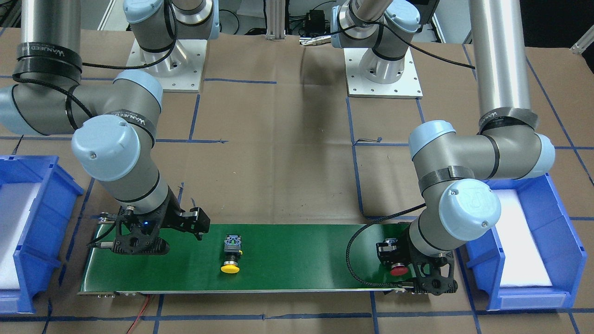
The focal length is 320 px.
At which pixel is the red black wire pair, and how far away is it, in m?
(148, 297), 0.734 m
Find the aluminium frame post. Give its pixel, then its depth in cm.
(275, 9), 108.8 cm
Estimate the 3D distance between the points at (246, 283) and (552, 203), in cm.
74.9
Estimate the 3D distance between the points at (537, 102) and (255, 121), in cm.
95.7
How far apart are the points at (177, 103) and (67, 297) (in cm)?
60.0
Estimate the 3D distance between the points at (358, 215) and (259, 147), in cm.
34.5
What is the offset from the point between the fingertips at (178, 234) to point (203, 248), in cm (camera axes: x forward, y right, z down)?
6.7, 3.1, 4.4
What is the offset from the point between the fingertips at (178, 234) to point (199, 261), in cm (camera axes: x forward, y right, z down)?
4.9, 2.9, 7.0
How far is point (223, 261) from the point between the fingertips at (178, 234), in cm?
11.7
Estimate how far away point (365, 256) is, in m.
0.746
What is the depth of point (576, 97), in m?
1.137
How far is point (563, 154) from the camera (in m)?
1.000
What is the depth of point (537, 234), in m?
0.824
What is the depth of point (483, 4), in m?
0.545
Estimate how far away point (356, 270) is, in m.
0.733
